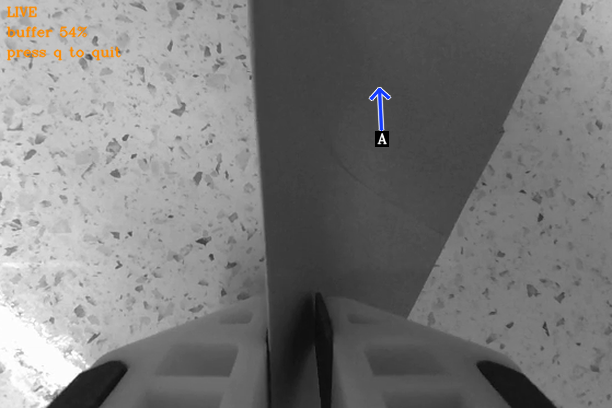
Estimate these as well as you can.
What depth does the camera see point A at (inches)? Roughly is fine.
4 inches.
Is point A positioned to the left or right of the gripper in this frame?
Right.
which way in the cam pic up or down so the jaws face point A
Up.
